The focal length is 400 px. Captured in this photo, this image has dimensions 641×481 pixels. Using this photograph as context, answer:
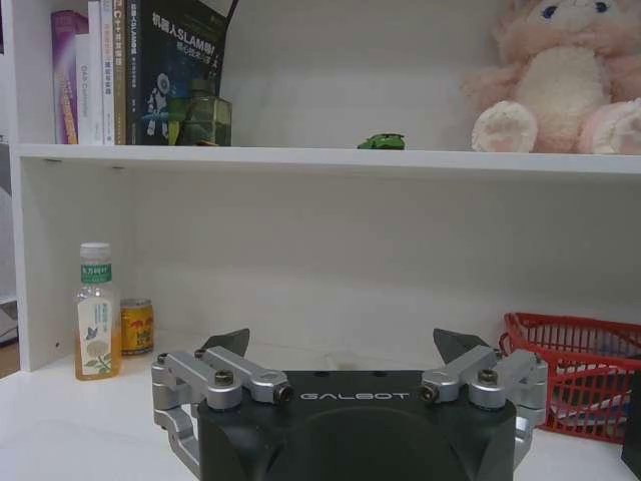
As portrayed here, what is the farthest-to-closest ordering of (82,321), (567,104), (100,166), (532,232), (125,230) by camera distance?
(125,230), (100,166), (532,232), (82,321), (567,104)

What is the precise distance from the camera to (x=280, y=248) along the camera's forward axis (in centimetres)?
74.1

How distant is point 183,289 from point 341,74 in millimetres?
512

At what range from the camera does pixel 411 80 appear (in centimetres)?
65.4

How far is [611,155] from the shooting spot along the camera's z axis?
39.3 cm

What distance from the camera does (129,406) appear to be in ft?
1.724

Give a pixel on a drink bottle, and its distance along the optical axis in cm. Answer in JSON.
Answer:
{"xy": [95, 312], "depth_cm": 57.6}

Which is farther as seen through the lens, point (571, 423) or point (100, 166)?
point (100, 166)

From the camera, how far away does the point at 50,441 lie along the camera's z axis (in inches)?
17.47

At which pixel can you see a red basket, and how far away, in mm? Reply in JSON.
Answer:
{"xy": [571, 372], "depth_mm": 475}

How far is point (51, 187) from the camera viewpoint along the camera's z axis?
619 mm

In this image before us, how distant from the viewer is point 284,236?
0.736 meters

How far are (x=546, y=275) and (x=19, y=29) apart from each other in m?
0.873

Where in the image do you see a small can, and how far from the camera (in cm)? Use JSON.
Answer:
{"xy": [136, 325], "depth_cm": 66.3}

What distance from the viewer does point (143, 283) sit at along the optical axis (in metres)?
0.823

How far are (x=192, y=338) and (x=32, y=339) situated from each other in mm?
264

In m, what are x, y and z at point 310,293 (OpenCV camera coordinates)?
(-0.019, 0.089, 0.736)

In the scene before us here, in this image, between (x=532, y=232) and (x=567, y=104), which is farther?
(x=532, y=232)

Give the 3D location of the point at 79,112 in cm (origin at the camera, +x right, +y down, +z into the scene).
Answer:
(-37.3, -20.4, 60.3)

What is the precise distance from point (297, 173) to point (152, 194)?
0.323m
